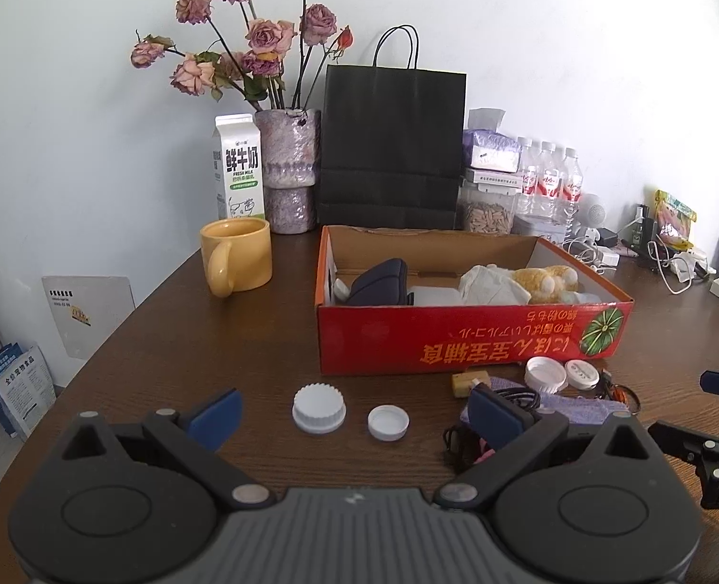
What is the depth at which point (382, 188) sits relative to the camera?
2.080 ft

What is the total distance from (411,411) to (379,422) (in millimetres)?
35

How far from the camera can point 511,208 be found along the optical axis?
63.8 cm

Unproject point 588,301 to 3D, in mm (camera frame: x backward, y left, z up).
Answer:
(-329, -249, -8)

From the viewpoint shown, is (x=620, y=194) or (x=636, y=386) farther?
(x=620, y=194)

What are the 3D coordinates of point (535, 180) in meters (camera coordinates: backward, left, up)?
(-0.676, -0.380, 0.243)

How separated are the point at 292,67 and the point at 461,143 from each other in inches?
14.67

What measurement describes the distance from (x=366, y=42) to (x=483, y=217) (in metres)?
0.436

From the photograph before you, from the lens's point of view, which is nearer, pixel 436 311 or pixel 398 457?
pixel 398 457

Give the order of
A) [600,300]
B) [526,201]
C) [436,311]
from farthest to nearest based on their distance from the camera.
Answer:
[526,201], [600,300], [436,311]

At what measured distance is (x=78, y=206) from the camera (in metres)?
0.745

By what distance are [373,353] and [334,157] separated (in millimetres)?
440

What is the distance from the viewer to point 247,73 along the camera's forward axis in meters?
0.538

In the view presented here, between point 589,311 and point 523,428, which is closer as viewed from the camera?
point 523,428

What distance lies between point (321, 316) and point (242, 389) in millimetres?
98

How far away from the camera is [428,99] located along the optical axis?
22.11 inches

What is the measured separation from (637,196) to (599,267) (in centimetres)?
34.9

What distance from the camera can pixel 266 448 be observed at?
233 mm

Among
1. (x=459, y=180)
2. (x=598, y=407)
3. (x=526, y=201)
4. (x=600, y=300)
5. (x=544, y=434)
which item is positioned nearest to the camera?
(x=544, y=434)

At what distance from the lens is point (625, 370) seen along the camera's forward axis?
0.313 m

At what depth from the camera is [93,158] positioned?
0.691 metres

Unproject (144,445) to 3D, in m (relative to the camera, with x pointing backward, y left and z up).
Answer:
(-0.077, 0.059, -0.041)

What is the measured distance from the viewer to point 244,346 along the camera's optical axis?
13.56 inches
